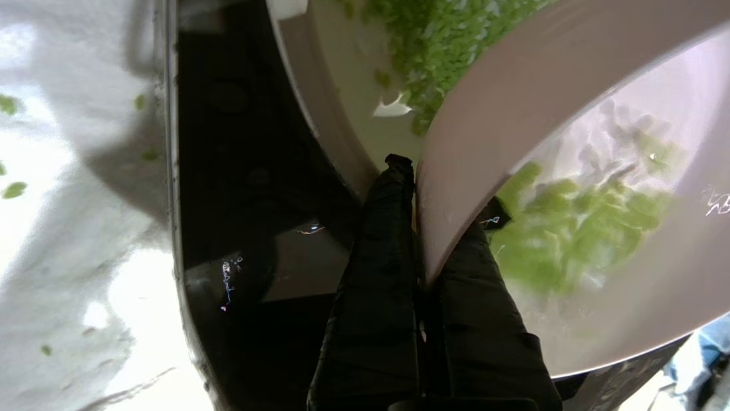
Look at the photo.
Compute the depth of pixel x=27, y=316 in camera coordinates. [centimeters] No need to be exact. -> About 26 cm
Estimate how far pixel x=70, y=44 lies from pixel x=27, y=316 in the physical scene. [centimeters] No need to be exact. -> About 16 cm
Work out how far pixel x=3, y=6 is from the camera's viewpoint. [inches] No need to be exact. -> About 8 in
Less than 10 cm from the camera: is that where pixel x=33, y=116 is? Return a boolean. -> False
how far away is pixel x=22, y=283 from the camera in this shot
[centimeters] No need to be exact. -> About 25 cm
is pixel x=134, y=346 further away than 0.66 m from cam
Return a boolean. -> False
